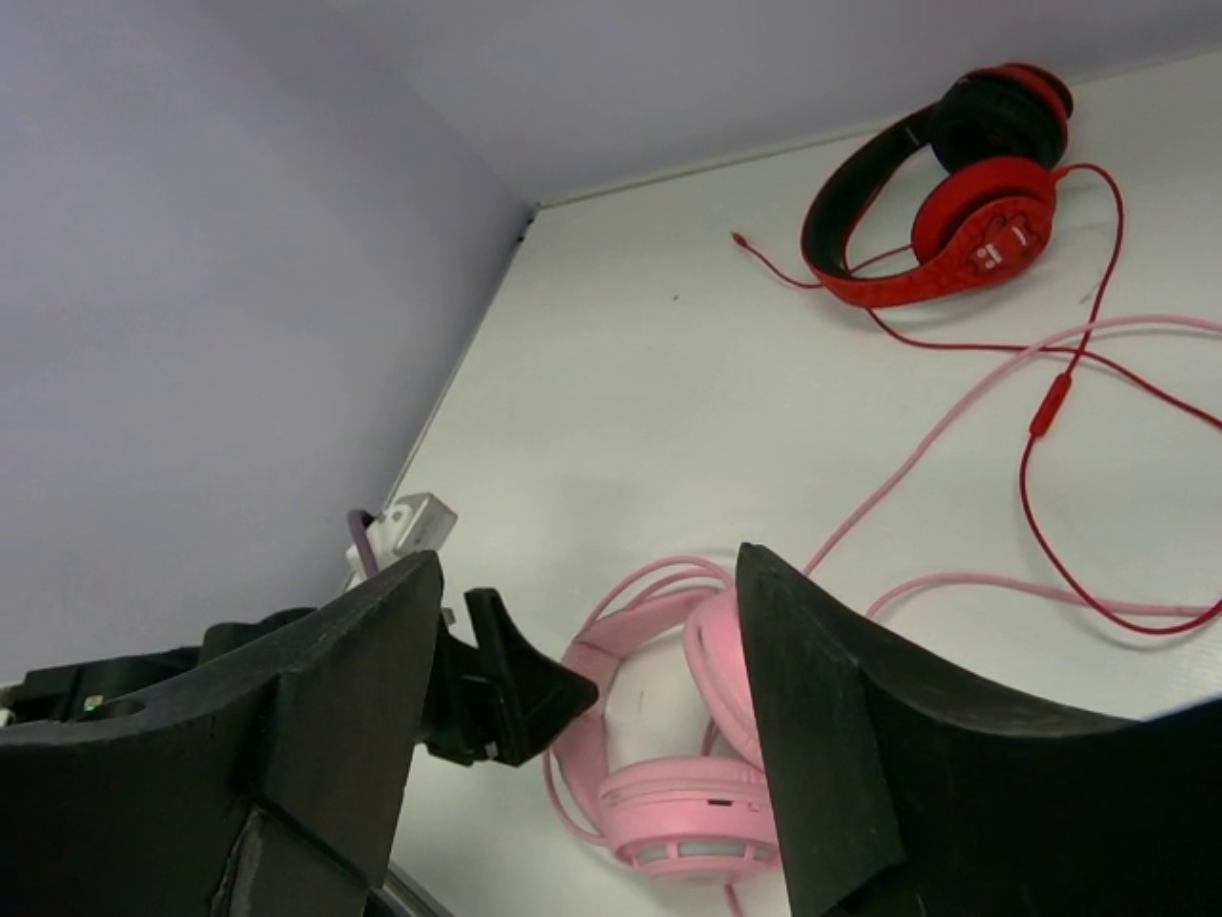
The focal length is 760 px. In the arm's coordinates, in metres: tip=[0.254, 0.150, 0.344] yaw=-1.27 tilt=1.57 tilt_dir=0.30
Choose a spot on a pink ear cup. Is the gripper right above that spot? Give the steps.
Pink ear cup: pixel (711, 635)
Where the gripper would land: (1016, 860)
Offset right in the picture ~ -0.087 m
Offset up in the picture ~ 0.097 m
Picture right, in the arm's axes = (cos(yaw), sin(yaw)) = (cos(-1.27), sin(-1.27)) = (0.296, -0.955)
Picture up, in the arm's axes = (-sin(yaw), cos(yaw)) = (0.955, 0.296)
Move = offset right * picture right + offset up * picture up = -0.087 * (0.296, -0.955) + 0.097 * (0.955, 0.296) = (0.067, 0.112) m
Target = tip + move = (0.254, 0.150) + (0.067, 0.112) = (0.321, 0.262) m
Distance to move = sqrt(0.067**2 + 0.112**2) = 0.131 m
Lined up (within 0.02 m)? 0.131 >= 0.02, so no
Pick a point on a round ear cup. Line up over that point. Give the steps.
Round ear cup: pixel (676, 816)
Where the gripper would land: (1016, 860)
Offset right in the picture ~ -0.125 m
Offset up in the picture ~ 0.021 m
Picture right, in the arm's axes = (cos(yaw), sin(yaw)) = (cos(-1.27), sin(-1.27)) = (0.296, -0.955)
Picture up, in the arm's axes = (-sin(yaw), cos(yaw)) = (0.955, 0.296)
Move = offset right * picture right + offset up * picture up = -0.125 * (0.296, -0.955) + 0.021 * (0.955, 0.296) = (-0.017, 0.126) m
Target = tip + move = (0.254, 0.150) + (-0.017, 0.126) = (0.237, 0.276) m
Distance to move = sqrt((-0.017)**2 + 0.126**2) = 0.127 m
Lined up before moving (within 0.02 m)? 0.127 >= 0.02, so no
